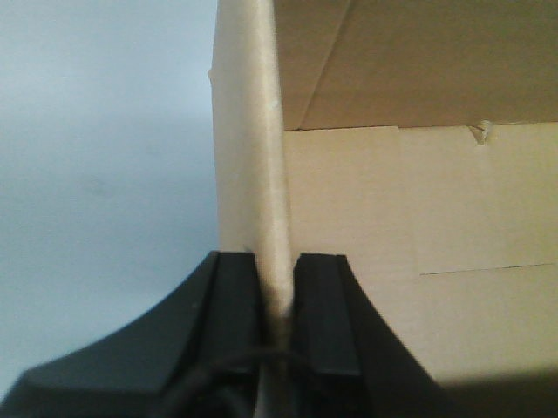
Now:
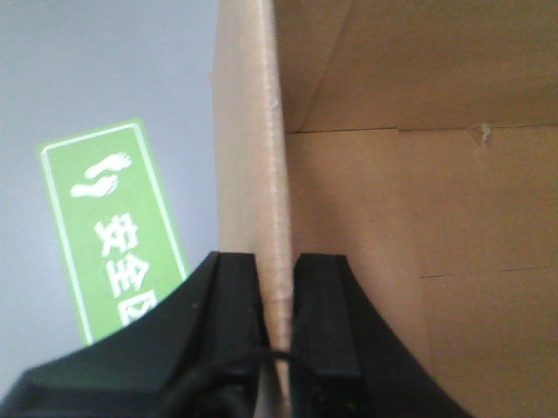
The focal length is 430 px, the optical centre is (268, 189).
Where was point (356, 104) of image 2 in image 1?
[355, 103]
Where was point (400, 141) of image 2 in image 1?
[400, 140]
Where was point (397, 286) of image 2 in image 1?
[396, 285]
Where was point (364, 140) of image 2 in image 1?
[363, 139]
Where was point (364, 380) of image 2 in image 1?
on the gripper
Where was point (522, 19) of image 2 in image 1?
[522, 17]
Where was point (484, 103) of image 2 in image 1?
[483, 101]
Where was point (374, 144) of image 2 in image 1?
[374, 142]
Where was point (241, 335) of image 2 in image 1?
on the gripper
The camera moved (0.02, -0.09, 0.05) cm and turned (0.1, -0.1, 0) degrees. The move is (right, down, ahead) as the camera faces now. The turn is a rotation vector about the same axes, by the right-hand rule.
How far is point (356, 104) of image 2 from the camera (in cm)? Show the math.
In image 1: (355, 103)
Lens distortion: small
Corrected for the turn = (355, 103) rotated by (-0.1, 0.1, 0) degrees = (356, 104)
Parallax in x = 356 − 356 = 0 px, too small to triangulate
Estimated depth ≈ 31.5 cm
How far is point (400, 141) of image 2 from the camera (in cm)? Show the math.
In image 1: (400, 140)
Lens distortion: small
Corrected for the turn = (400, 140) rotated by (-0.1, 0.1, 0) degrees = (401, 141)
Parallax in x = 401 − 400 = 1 px, too small to triangulate
Estimated depth ≈ 36.6 cm
